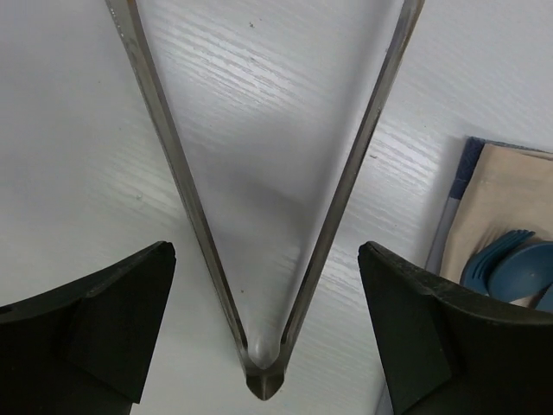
Estimate depth: point (330, 184). (in m) Roughly is fine.
Answer:
0.18
Looking at this photo, what's the depth of point (111, 107) (m)? Roughly is fine.
Answer:
0.17
What's the distance from my viewpoint to point (435, 335) (m)? Roughly is fine.
Answer:
0.08
What is the depth value of point (480, 90) (m)? Roughly is fine.
Answer:
0.17
I'd like to know the distance between point (106, 121) and point (480, 90). (in m) Roughly is fine.
Answer:
0.19
What's nearer the camera in this picture, point (166, 86) or point (205, 281)?
Answer:
point (166, 86)
Compute the depth of point (106, 121) in camera coordinates. (in m) Roughly is fine.
Answer:
0.17
